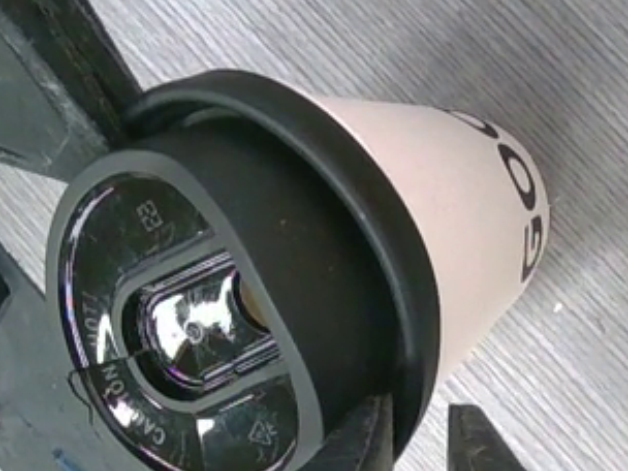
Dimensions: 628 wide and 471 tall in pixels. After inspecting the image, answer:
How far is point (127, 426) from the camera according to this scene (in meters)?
0.165

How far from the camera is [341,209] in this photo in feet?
0.455

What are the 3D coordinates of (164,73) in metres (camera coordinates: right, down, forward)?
(-0.052, -0.057, 0.305)

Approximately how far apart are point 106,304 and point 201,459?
0.034 metres

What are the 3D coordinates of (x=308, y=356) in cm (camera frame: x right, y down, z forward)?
(-0.1, 1.9, 13.0)

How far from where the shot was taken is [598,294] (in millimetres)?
230

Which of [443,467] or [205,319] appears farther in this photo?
[443,467]

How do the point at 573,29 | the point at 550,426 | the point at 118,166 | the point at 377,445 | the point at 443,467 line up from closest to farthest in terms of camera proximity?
1. the point at 377,445
2. the point at 118,166
3. the point at 573,29
4. the point at 550,426
5. the point at 443,467

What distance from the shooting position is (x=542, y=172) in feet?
0.765

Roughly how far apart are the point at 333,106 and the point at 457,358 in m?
0.056

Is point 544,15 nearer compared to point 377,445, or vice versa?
point 377,445

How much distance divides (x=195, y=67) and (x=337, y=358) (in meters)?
0.186

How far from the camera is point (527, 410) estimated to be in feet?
0.822

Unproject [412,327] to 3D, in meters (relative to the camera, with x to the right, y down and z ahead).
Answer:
(0.017, 0.016, 0.136)

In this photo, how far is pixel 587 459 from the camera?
242 mm

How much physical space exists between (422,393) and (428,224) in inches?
1.20

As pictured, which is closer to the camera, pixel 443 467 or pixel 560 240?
pixel 560 240

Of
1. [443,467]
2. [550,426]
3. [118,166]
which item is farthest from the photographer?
[443,467]

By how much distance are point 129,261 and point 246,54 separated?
0.477 feet

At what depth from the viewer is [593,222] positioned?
22.7 cm

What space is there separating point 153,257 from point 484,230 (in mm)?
69

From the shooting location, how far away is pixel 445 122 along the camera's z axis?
0.630 ft

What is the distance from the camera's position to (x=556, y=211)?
0.233 m
